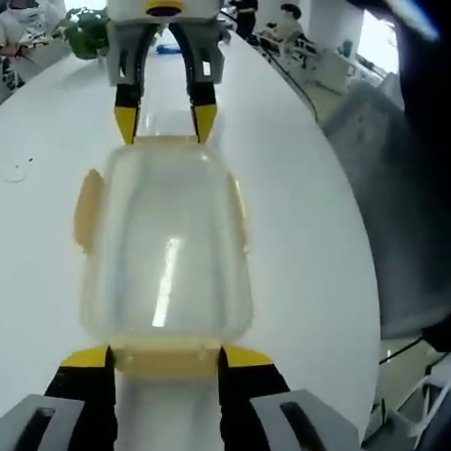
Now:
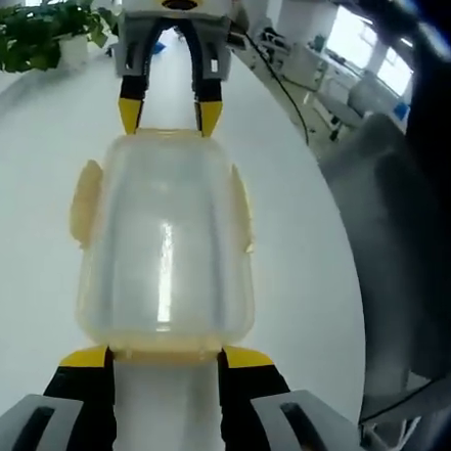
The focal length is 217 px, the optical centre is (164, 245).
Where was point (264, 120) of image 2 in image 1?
[274, 93]
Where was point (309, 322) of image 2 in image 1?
[304, 190]
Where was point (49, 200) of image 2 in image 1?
hidden
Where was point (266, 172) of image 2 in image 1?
[270, 117]
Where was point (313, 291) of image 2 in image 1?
[306, 175]
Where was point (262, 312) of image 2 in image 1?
[266, 175]
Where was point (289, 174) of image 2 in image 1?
[288, 120]
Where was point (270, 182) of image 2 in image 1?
[273, 121]
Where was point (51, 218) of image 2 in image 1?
hidden
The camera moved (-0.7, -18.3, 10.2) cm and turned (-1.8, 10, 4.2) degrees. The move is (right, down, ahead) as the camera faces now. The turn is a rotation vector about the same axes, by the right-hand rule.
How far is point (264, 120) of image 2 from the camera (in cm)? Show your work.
Same point in image 1: (274, 93)
Lens distortion: too large to triangulate
Depth by eye ≈ 32.7 cm
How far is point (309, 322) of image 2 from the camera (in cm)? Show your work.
Same point in image 1: (304, 190)
Lens distortion: too large to triangulate
Depth by eye ≈ 18.3 cm
